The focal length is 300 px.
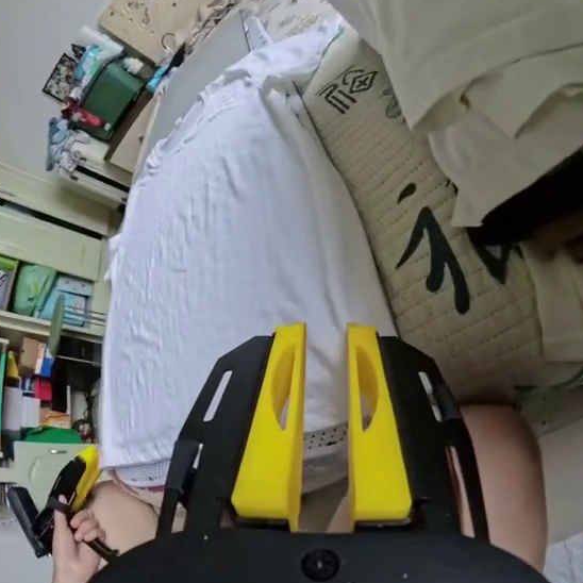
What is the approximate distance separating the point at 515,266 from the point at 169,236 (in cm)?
51.5

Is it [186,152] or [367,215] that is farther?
[186,152]

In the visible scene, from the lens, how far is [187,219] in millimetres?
485

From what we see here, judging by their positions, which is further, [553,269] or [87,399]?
[87,399]

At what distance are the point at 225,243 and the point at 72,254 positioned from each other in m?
2.947

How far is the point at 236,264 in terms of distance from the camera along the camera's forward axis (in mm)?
351

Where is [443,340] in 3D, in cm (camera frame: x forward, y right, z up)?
(20.0, 11.2, -3.4)

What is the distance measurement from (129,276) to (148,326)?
8.26 inches

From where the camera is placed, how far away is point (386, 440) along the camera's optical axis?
0.066 m

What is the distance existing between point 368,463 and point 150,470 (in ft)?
1.627

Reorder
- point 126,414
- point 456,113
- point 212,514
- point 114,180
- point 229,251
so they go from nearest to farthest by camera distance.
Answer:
point 212,514 < point 456,113 < point 229,251 < point 126,414 < point 114,180

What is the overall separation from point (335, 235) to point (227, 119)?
419mm

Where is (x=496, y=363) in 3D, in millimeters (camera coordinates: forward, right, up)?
(183, 151, -50)

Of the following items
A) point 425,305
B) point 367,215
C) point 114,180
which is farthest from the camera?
point 114,180

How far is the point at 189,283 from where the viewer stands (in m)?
0.414

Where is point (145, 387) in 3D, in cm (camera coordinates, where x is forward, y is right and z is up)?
(42.9, -23.5, -14.4)

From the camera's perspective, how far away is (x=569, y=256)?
0.138 m

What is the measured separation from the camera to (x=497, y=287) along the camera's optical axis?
0.180m

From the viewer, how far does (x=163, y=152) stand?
2.470 feet

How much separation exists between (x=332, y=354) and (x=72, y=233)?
3271 mm

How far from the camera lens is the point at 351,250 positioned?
0.256m

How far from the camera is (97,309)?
2.512 metres

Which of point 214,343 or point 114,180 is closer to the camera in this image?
point 214,343
